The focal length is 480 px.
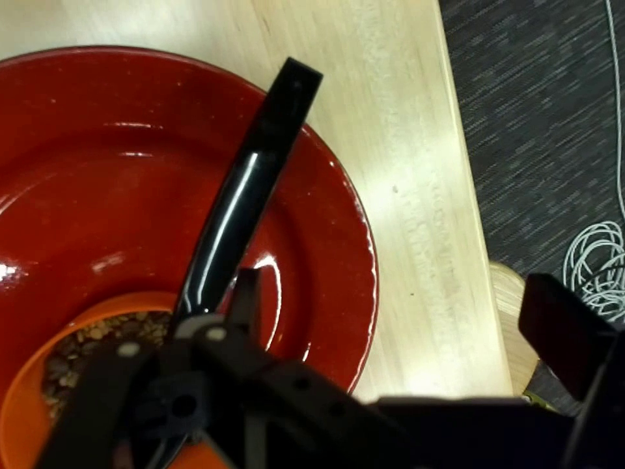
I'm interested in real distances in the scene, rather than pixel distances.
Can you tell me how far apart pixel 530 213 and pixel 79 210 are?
5.349 ft

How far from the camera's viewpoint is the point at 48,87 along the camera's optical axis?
197mm

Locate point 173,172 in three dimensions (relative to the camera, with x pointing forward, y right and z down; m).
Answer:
(0.238, -0.069, -0.031)

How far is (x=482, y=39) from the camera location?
1398mm

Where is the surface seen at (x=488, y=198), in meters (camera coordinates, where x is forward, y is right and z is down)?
(1.555, 0.570, -0.117)

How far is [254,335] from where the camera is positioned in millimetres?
129

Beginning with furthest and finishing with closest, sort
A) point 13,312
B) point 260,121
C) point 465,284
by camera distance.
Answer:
point 465,284, point 13,312, point 260,121

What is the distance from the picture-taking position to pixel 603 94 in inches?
62.29

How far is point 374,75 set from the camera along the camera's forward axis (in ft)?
0.853

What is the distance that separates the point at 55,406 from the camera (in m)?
0.235

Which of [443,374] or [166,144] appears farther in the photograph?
[443,374]

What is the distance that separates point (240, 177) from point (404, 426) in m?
0.129

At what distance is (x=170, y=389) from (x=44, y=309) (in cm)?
16.6

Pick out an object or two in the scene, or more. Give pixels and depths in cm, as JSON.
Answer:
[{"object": "black spoon", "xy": [244, 195], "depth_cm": 19.2}]

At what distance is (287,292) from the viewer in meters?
0.275

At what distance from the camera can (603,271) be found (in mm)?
1789

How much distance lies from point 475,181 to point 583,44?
1.773 ft

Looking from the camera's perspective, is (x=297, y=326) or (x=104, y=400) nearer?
(x=104, y=400)
